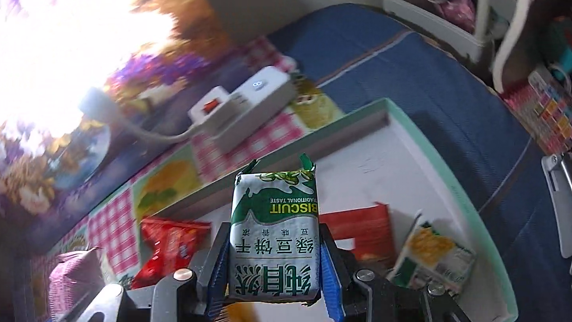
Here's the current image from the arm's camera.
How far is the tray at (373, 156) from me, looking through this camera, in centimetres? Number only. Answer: 21.5
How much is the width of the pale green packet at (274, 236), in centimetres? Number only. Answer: 3.9
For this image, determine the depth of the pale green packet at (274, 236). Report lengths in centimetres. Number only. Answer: 10.3
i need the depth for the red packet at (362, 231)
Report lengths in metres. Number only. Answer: 0.162
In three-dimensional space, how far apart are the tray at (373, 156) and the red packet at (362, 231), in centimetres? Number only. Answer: 8.3
